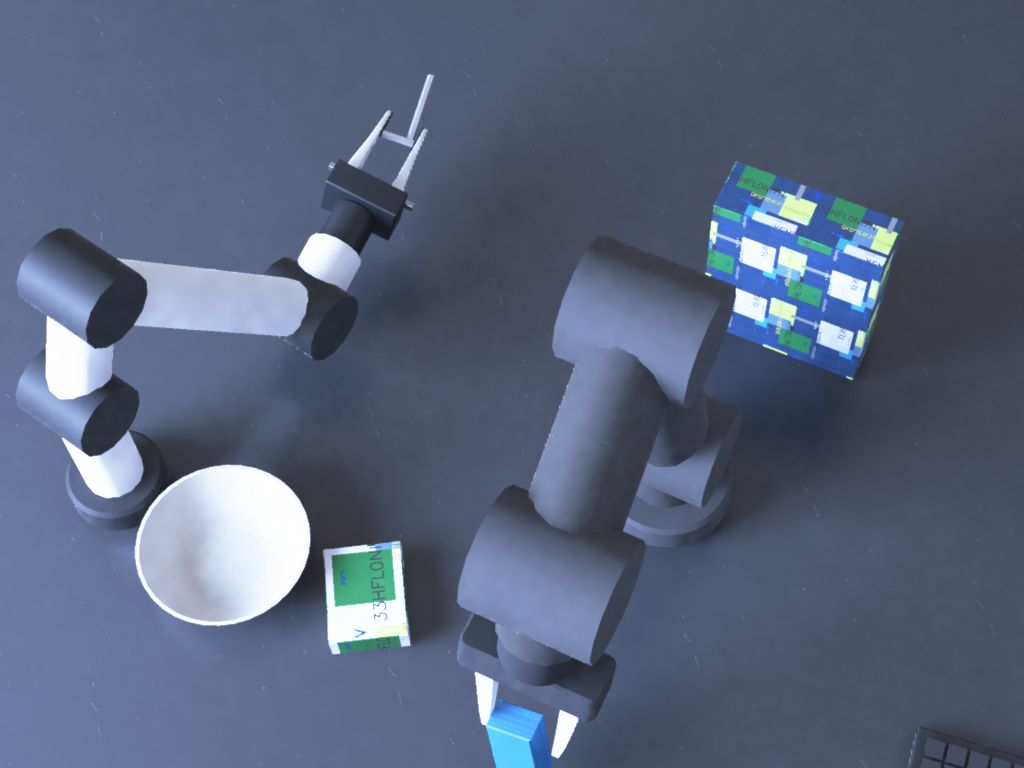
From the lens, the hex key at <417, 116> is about 1.82 m away.
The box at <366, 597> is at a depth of 1.63 m.
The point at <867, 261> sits 1.58 m from the camera.
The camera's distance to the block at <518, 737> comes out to 1.46 m.
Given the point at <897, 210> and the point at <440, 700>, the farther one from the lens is the point at <897, 210>.
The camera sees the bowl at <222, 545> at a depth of 1.68 m.
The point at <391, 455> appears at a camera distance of 1.73 m.
